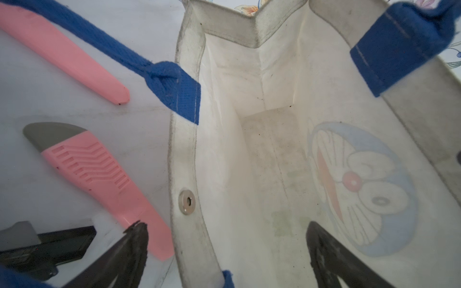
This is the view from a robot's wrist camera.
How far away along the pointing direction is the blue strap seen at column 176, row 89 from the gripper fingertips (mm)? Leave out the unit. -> 53
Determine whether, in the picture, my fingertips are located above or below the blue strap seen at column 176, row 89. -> below
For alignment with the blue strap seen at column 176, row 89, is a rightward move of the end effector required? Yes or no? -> no
